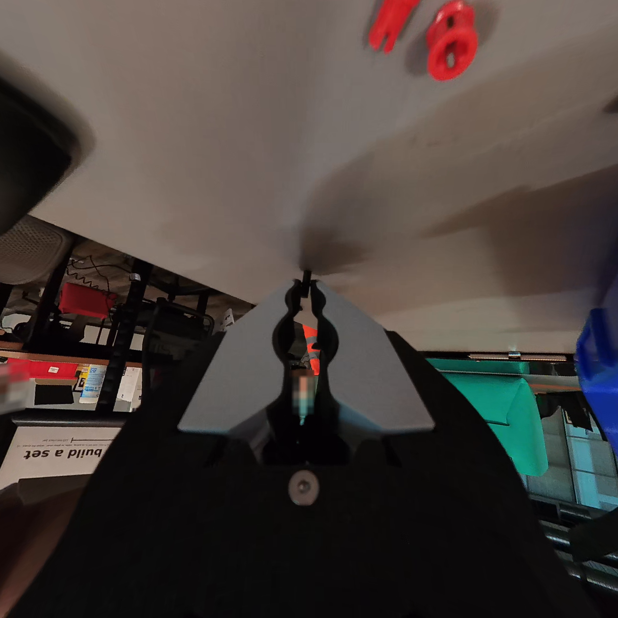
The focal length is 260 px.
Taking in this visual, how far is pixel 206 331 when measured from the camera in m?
1.961

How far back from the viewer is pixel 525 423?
72.0cm

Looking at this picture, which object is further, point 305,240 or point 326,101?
point 305,240

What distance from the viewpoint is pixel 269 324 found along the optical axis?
100 millimetres

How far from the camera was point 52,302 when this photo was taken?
1577mm

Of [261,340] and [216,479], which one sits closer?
[216,479]

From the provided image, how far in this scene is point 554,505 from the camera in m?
4.849

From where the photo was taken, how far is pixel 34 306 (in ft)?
10.306

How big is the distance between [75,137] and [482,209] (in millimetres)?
130

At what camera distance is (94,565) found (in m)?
0.041

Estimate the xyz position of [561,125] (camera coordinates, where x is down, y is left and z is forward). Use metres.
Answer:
(-0.043, -0.059, 0.061)

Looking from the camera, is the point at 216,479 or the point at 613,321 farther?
the point at 613,321

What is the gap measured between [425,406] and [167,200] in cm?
11.4

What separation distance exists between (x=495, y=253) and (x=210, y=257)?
14.4 centimetres

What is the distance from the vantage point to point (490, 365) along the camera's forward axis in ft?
1.651

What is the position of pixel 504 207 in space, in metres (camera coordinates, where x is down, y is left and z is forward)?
(-0.035, -0.067, 0.088)

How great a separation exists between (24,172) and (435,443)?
4.87 inches

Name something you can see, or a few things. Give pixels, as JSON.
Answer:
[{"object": "small black pin", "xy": [305, 279]}]
